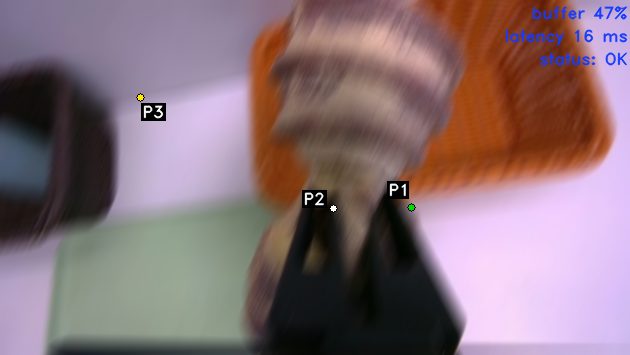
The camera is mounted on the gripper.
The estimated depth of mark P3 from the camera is 43.7 centimetres.
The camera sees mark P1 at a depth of 34.6 centimetres.
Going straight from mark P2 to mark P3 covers 44.4 centimetres.
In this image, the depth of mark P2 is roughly 9.1 centimetres.
